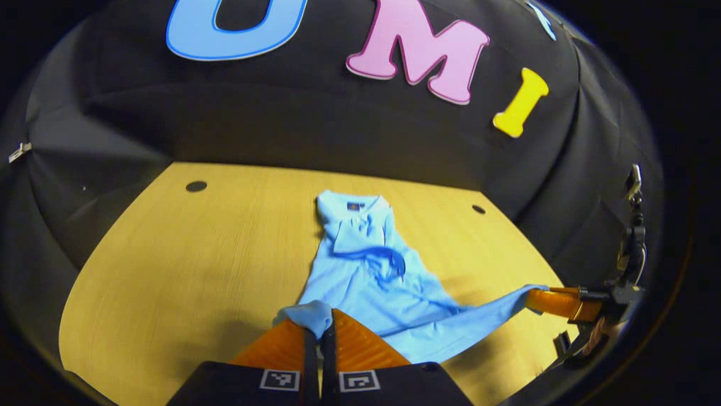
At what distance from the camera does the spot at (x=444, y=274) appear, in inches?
15.5 inches
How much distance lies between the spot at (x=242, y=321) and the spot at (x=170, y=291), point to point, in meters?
0.124 meters
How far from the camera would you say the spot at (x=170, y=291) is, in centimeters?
21.4 centimeters
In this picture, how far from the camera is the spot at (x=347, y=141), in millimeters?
552 millimeters
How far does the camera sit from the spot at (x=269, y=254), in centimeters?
33.9 centimeters
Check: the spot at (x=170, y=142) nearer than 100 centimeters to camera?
Yep
